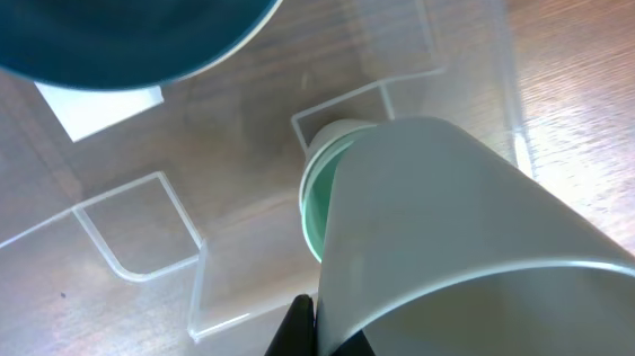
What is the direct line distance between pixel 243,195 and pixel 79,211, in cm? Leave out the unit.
12.1
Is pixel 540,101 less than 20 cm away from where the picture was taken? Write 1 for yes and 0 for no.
0
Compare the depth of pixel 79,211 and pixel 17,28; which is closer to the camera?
pixel 17,28
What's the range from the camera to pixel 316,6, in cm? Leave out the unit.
24.7
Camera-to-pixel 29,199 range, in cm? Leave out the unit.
26.7
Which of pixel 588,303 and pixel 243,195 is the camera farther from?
pixel 243,195
